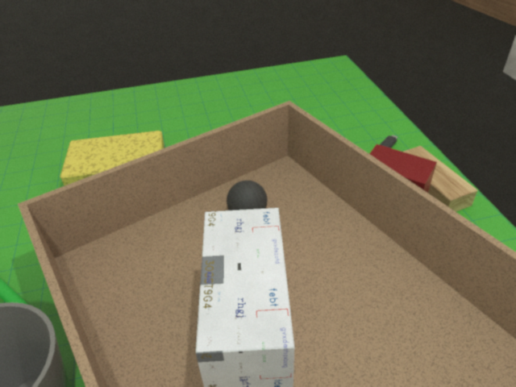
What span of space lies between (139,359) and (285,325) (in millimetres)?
138

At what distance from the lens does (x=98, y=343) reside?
0.365 m

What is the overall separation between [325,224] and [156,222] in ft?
0.588

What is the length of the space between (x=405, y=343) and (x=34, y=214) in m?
0.339

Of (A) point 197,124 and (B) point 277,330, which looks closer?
(B) point 277,330

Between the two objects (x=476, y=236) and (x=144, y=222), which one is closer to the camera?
(x=476, y=236)

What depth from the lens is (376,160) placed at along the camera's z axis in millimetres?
419

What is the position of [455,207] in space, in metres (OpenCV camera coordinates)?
(0.207, 0.015, 0.462)

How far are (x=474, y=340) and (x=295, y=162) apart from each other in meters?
0.274

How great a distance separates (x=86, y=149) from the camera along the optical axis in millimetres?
536

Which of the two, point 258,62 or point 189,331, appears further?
point 258,62

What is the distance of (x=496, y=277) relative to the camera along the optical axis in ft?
1.136

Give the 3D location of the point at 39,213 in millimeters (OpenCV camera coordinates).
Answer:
(-198, 18, 401)

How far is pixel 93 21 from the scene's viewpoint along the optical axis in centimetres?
345.5

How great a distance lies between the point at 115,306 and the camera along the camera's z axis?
0.391 m

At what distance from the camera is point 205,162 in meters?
0.480

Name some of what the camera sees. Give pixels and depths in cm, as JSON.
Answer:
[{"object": "ball", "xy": [247, 196], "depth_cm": 43.8}]

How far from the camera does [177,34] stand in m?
3.194
